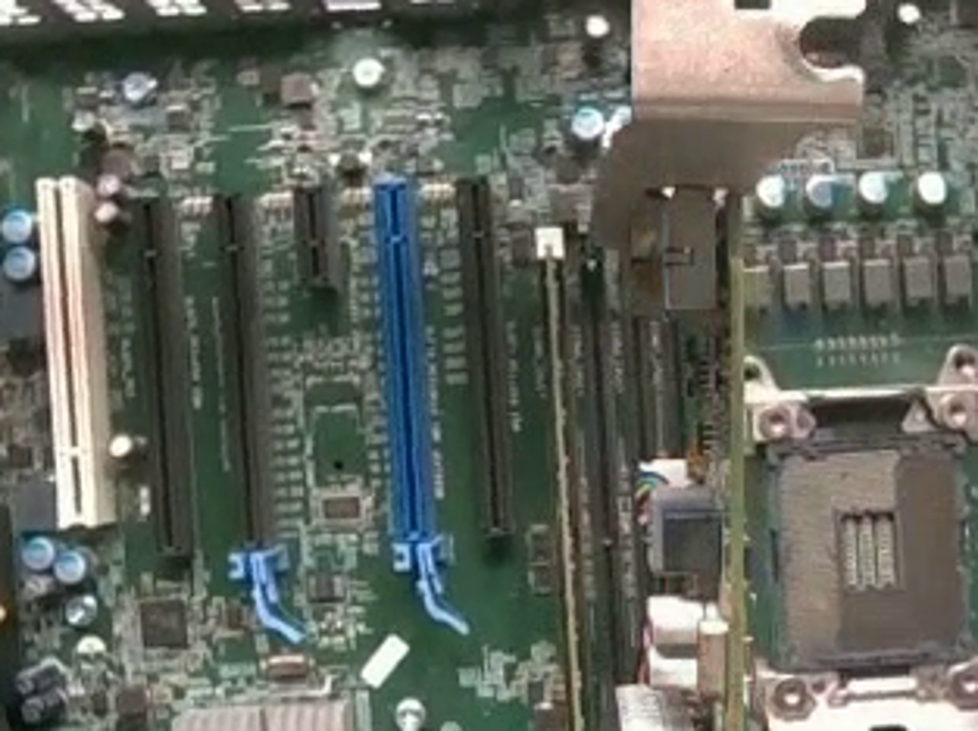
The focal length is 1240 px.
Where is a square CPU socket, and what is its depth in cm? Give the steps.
Location: (867, 517)
Edges: (861, 444), (877, 665)
Size in pixels = sqrt((877 - 861)**2 + (665 - 444)**2) = 222 px
Physical size ~ 5.7 cm
Distance = focal length * physical size / size in pixels = 1240 * 5.7 / 222 = 31.8 cm
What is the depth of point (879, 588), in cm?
31.9
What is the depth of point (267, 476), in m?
0.313
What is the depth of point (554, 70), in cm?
31.6
